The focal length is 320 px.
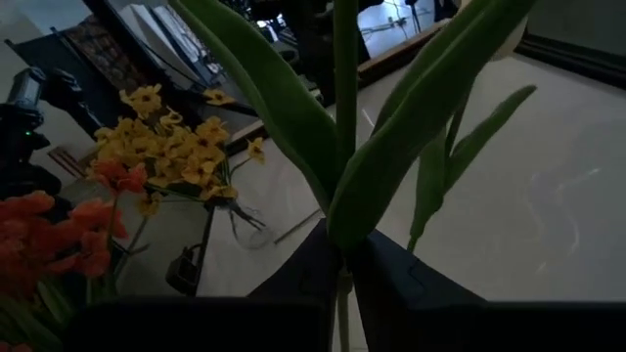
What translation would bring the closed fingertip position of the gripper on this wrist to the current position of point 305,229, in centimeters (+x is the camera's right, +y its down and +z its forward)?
(-2.7, 7.0, 43.1)

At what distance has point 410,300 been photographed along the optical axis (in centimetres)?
6.0

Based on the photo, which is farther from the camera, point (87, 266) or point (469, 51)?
point (87, 266)

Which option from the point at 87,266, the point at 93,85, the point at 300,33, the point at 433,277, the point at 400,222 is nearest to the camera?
the point at 433,277

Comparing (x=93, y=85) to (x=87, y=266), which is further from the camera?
(x=93, y=85)

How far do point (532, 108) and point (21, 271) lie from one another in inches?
24.33

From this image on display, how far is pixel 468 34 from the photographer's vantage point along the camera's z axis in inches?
2.65

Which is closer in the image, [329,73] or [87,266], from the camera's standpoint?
[87,266]

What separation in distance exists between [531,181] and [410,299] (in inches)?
16.83

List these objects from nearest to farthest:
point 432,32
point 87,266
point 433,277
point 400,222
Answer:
point 433,277 → point 87,266 → point 400,222 → point 432,32

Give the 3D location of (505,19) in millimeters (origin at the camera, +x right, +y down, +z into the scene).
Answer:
(39, -33, 65)

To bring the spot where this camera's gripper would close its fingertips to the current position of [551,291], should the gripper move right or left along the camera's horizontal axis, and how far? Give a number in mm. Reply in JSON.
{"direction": "right", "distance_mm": 215}

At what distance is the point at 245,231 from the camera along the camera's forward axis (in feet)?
1.97

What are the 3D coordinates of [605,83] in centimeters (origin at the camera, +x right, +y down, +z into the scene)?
(42.7, -13.7, 46.5)

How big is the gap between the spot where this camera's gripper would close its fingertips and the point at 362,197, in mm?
28

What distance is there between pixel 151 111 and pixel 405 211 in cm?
36.7

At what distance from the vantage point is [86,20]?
344.2 cm

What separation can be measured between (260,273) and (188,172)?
0.24 meters

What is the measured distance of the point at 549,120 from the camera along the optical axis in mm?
463

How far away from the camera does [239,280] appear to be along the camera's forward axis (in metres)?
0.52

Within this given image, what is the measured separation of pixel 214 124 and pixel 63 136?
5.71 meters

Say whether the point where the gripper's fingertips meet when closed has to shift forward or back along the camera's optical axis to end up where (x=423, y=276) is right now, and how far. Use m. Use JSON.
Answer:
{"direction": "back", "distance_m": 0.043}

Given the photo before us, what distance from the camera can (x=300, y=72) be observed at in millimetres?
824

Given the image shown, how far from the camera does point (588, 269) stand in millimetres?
302

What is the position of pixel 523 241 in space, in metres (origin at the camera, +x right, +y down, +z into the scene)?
(0.231, 0.071, 0.351)

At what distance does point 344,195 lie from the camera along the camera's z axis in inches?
3.34

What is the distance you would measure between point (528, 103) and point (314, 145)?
0.55 meters
